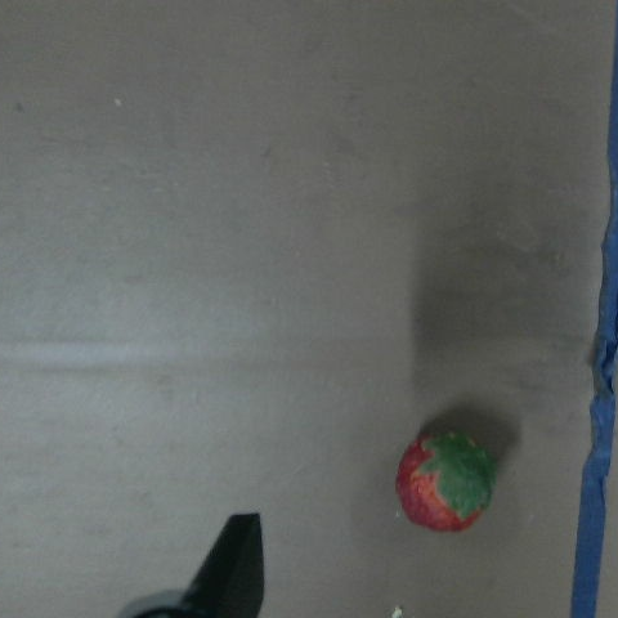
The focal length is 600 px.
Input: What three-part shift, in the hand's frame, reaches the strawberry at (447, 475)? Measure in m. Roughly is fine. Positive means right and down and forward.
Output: (0.00, 0.00, 0.03)
